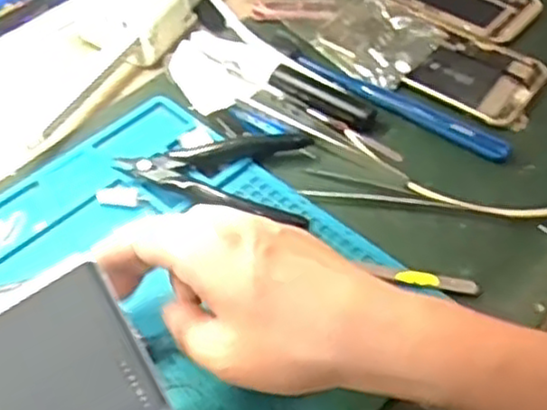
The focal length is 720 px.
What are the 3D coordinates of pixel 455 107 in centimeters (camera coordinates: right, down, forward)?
(12.3, -6.6, 49.1)

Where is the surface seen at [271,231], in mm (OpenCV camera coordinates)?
(-1, 12, 322)

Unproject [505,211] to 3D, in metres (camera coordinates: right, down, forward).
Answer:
(0.138, 0.004, 0.432)

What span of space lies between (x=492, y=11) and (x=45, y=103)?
1.131ft

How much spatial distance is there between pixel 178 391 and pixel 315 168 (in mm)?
172

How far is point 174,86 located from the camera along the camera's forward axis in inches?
19.83

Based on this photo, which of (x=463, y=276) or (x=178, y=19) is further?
(x=178, y=19)

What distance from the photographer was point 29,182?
0.441 metres

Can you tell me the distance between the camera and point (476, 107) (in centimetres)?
49.3

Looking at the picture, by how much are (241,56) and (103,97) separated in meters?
0.103

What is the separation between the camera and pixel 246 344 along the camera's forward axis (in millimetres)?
298

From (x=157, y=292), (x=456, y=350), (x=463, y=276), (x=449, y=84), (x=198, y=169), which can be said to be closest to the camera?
(x=456, y=350)

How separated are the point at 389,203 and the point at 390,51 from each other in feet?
0.440

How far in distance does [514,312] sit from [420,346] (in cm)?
12.9

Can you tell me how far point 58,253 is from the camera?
41.2 cm

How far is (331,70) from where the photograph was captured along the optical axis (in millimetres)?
512

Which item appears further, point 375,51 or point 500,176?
point 375,51

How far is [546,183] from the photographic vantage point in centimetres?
45.7

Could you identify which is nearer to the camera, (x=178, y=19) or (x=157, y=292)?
(x=157, y=292)

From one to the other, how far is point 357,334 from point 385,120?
0.231 meters

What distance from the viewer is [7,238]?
41.4cm

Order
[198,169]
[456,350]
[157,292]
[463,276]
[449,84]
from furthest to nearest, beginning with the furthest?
[449,84]
[198,169]
[463,276]
[157,292]
[456,350]

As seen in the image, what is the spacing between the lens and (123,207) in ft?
1.411
